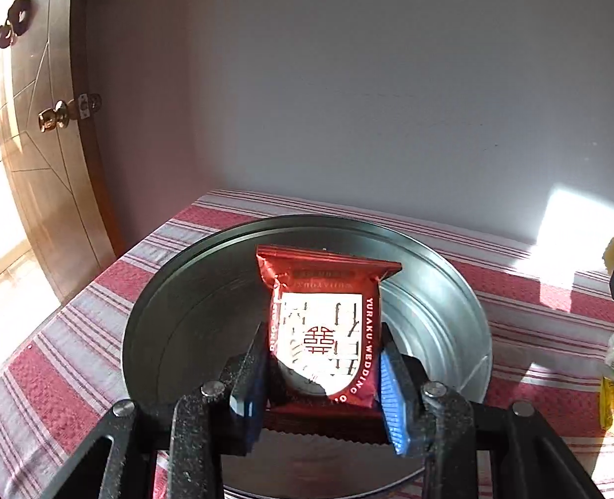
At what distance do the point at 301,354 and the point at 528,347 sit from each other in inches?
10.60

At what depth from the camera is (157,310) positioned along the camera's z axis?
23.8cm

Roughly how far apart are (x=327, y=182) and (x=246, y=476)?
17.20 inches

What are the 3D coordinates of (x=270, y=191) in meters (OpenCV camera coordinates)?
(-0.068, -0.107, 0.553)

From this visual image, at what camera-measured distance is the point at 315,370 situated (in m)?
0.093

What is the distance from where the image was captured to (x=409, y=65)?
350 mm

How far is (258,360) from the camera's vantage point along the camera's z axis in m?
0.092

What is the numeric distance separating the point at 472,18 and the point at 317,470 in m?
0.516

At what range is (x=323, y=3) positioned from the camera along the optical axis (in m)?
0.338

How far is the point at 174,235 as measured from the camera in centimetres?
42.6

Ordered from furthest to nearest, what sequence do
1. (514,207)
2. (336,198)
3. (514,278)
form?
(336,198)
(514,207)
(514,278)

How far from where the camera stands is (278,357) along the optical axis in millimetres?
97

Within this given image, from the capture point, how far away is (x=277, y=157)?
0.510m

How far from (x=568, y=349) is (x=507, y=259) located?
168 millimetres

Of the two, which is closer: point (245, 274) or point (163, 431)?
point (163, 431)

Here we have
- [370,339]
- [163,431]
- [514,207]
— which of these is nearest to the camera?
[163,431]

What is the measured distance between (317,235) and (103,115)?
705 millimetres

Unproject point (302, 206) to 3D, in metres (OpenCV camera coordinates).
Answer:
(-0.007, -0.069, 0.492)

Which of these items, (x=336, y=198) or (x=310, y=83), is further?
(x=336, y=198)

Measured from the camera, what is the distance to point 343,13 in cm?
33.8

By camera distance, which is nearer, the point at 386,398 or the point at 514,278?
the point at 386,398

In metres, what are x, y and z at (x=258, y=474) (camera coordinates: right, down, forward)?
(-0.034, 0.148, 0.159)

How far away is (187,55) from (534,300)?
0.676 meters
